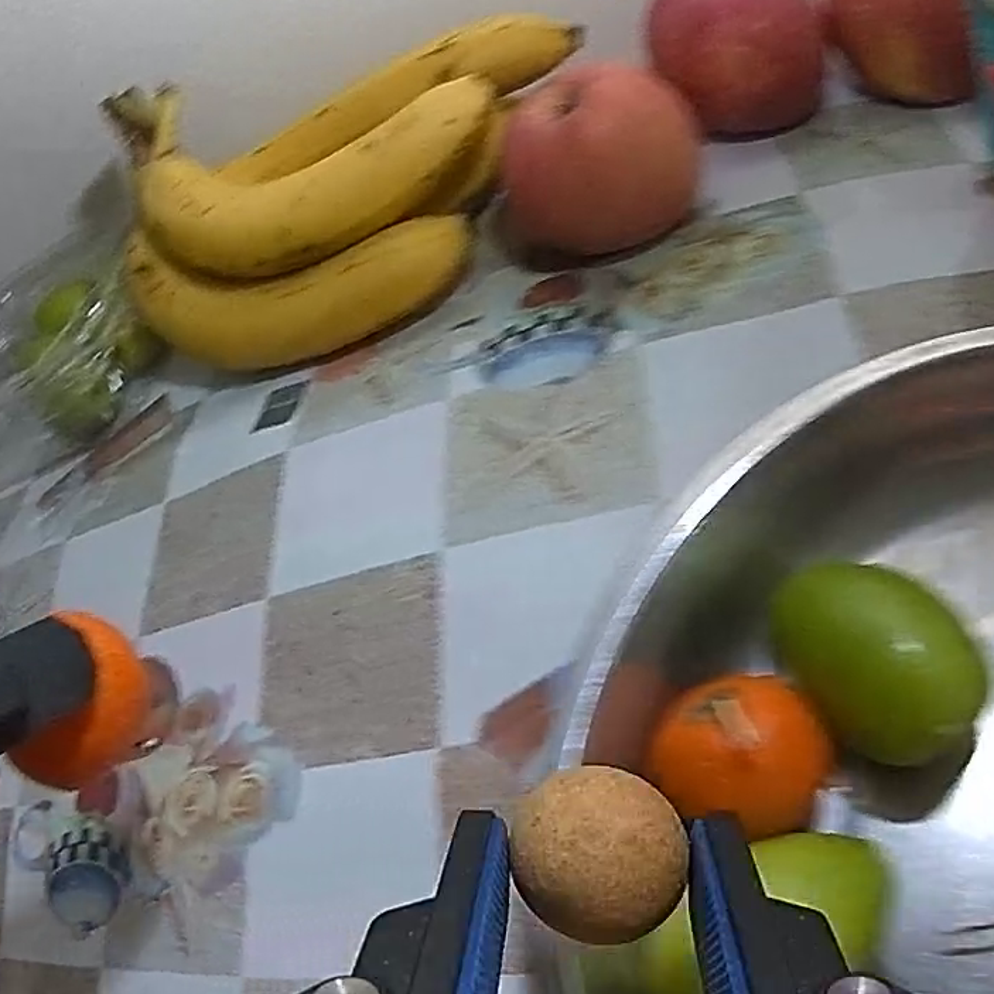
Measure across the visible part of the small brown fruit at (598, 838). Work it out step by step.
True size ≈ 2.6 cm
Endpoints: (598, 765), (598, 943)
Size in the image = 943 − 765 = 178 px
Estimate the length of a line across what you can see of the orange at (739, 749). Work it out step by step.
True size ≈ 3.7 cm
Endpoints: (658, 723), (826, 778)
Size in the image = √((826 − 658)² + (778 − 723)²) = 177 px
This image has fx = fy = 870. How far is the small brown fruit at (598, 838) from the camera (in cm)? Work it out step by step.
Depth = focal length × true size / size in the image = 870 × 2.6 / 178 = 12.7 cm
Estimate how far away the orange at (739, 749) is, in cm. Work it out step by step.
Depth = focal length × true size / size in the image = 870 × 3.7 / 177 = 18.2 cm
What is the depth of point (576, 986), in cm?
15.9
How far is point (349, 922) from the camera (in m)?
0.217
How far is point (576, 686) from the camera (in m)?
0.188
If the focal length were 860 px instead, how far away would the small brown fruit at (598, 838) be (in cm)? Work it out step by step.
Depth = focal length × true size / size in the image = 860 × 2.6 / 178 = 12.6 cm
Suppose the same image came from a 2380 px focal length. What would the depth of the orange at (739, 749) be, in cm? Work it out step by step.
Depth = focal length × true size / size in the image = 2380 × 3.7 / 177 = 49.8 cm
